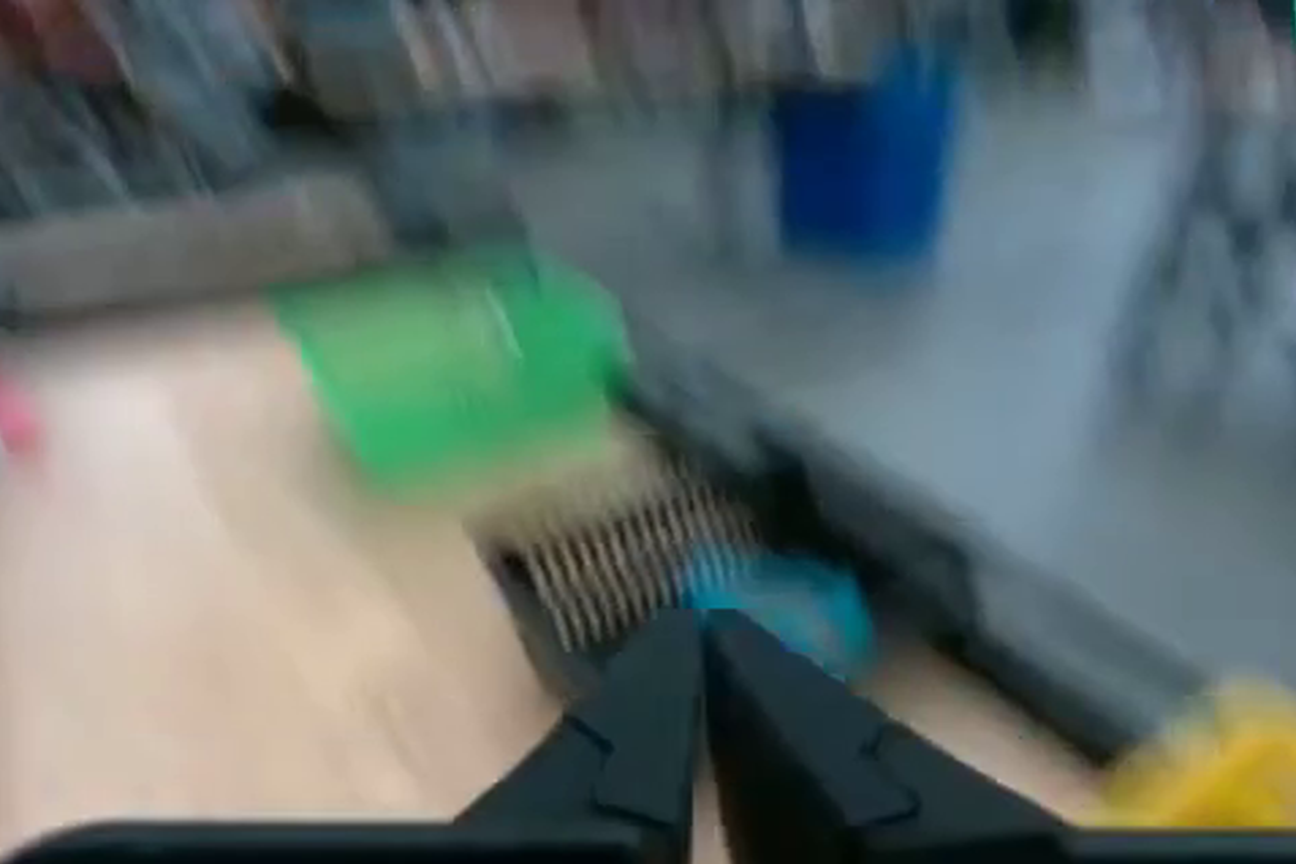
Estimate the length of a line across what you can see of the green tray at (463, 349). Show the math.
True size ≈ 15.8 cm
Edges: (316, 392), (621, 336)
Apparent size = √((621 − 316)² + (392 − 336)²) = 310 px
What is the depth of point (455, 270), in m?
0.685
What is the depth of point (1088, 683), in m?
0.312
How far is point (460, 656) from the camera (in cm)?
34.6
